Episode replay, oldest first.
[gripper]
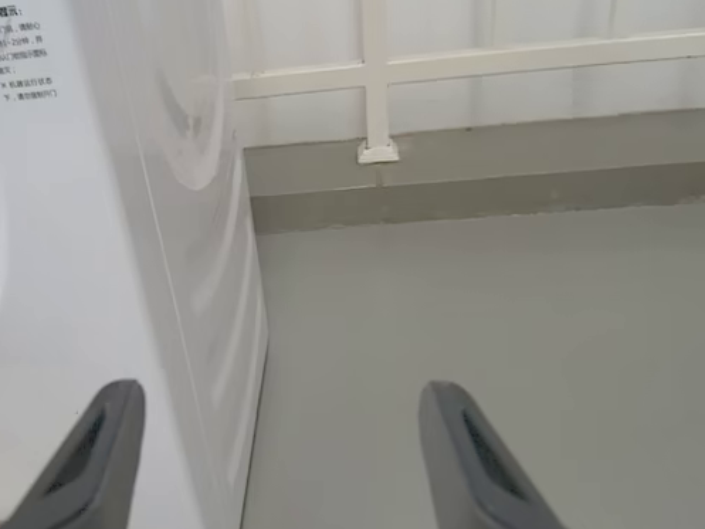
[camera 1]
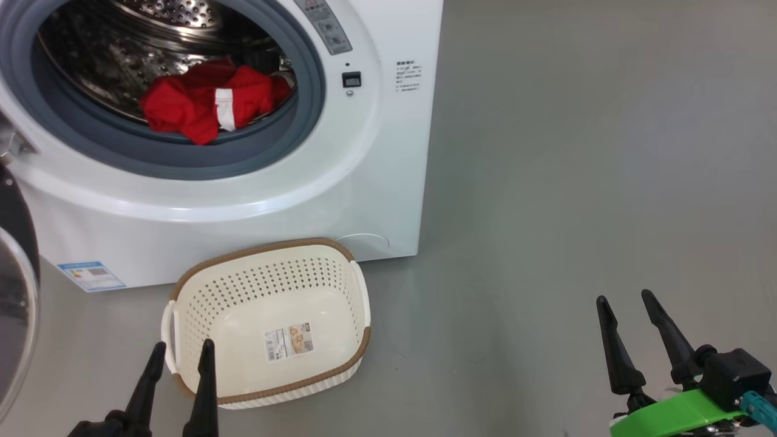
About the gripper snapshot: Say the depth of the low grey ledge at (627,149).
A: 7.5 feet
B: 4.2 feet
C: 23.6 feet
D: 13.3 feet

B

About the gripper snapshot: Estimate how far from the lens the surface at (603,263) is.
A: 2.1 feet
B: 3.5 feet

B

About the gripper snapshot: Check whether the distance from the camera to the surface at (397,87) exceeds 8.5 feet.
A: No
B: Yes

A

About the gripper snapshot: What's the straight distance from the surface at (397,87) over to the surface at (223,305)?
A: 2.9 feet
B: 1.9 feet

A

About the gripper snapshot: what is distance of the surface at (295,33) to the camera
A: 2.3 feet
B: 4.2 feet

B

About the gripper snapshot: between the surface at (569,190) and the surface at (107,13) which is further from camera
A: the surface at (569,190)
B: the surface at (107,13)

A

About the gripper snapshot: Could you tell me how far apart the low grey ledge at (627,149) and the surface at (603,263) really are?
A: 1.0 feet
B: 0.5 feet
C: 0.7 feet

A

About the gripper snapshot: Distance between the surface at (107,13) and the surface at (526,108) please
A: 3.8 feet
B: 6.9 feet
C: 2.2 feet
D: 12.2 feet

A

